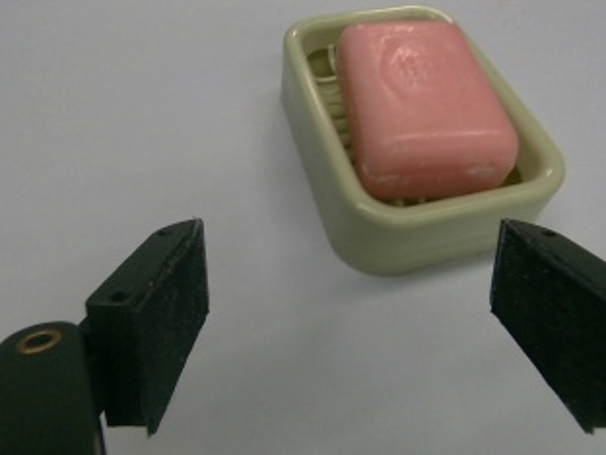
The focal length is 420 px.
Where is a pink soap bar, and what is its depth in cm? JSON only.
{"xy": [432, 129], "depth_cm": 14.3}
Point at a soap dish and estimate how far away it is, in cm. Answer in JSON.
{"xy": [391, 236], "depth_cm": 14.1}
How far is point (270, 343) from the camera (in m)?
0.144
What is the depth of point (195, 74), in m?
0.222
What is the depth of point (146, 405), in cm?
7.0
